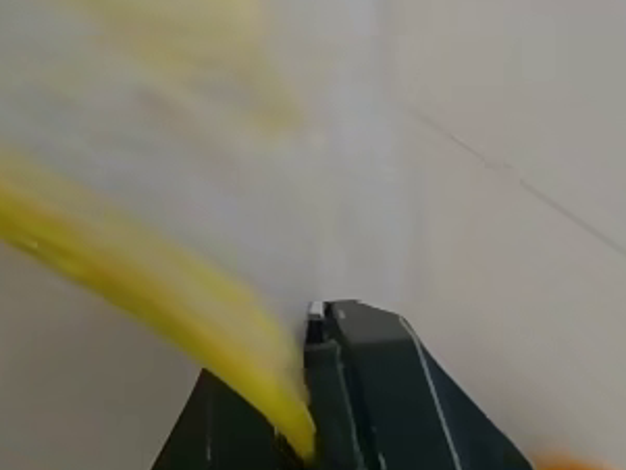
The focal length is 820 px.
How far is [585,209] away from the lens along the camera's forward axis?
0.785ft

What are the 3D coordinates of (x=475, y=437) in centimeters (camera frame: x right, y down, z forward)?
(1.3, 1.7, 6.8)

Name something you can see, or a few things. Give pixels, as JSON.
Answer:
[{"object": "pale counter", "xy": [572, 40]}]

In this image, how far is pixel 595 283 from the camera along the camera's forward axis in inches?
8.88

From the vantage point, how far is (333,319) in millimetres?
81

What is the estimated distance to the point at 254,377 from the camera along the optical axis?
0.233ft

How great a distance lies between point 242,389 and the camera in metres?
0.071

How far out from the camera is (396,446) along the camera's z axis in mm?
65

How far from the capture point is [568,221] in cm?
23.2

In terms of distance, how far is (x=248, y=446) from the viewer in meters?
0.068
